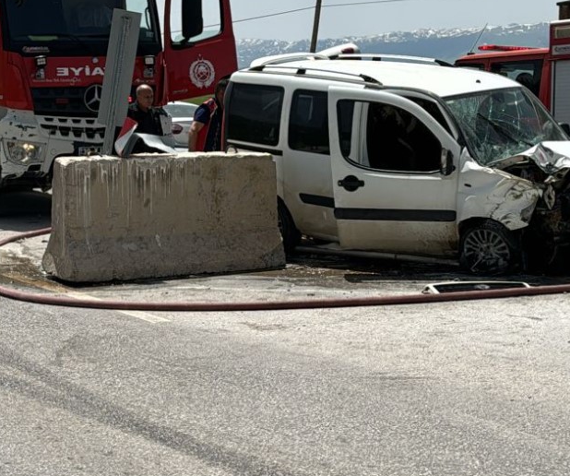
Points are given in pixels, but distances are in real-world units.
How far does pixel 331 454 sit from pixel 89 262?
5444 mm

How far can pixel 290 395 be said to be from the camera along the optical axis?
21.1ft

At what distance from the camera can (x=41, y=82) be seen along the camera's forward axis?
1566 cm

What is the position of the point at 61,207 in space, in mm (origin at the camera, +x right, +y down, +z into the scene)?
(-1820, -259, 10448)

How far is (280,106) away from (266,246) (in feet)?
5.53

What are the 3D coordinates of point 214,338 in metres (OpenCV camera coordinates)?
(-0.44, 0.63, 8.06)

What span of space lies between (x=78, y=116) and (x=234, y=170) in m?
5.38

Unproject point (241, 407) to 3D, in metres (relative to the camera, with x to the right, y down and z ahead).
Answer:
(-0.21, 0.82, 6.21)

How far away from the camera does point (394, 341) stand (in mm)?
7855

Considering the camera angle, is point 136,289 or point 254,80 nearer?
point 136,289

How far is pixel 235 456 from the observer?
17.6 ft

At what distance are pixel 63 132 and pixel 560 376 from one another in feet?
33.9

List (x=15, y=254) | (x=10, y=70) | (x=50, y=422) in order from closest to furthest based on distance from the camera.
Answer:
(x=50, y=422)
(x=15, y=254)
(x=10, y=70)

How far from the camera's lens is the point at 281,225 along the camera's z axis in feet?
40.4

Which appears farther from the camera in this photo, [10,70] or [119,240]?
[10,70]

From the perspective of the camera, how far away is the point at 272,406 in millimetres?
6216

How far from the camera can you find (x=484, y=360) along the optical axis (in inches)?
284

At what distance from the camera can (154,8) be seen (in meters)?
16.6

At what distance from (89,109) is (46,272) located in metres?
5.47

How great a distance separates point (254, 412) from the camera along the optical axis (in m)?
6.10

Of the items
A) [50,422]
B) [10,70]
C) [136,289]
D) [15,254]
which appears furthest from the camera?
[10,70]

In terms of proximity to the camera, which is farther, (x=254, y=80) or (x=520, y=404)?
(x=254, y=80)

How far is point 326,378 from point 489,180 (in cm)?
407
